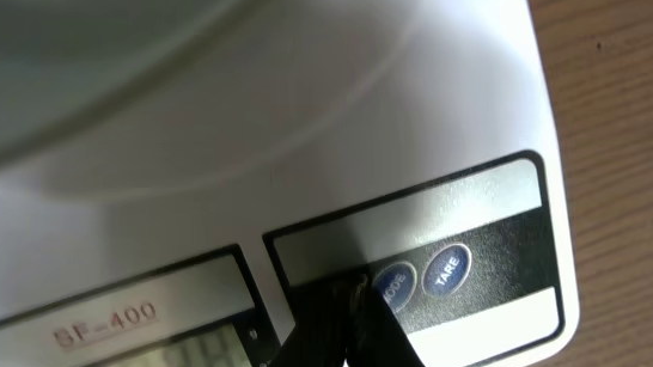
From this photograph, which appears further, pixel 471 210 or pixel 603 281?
pixel 603 281

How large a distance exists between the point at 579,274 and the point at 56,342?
143 mm

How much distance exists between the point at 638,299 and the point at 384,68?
115 millimetres

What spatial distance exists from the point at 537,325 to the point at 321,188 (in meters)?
0.07

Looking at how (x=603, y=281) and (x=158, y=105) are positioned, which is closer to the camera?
(x=158, y=105)

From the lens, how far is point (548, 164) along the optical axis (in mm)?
90

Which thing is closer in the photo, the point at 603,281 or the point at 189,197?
the point at 189,197

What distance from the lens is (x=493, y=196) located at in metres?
0.09

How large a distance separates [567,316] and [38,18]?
0.14 meters

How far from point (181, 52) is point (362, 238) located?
0.183 ft

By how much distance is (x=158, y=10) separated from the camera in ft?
0.26

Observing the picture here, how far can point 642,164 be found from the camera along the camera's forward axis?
0.370ft

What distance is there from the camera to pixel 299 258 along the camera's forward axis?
92mm

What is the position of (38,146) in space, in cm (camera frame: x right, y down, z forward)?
(-5.6, -0.7, 7.8)

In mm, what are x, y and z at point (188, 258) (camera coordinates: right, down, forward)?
(-31, 17, 89)

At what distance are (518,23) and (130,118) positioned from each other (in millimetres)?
85

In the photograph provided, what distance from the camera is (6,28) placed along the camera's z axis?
0.271 ft

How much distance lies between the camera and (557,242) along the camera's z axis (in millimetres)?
96

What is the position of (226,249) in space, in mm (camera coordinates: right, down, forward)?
(-22, 15, 90)

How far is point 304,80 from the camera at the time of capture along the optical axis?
0.261ft

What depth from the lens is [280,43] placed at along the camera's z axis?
7.8 centimetres
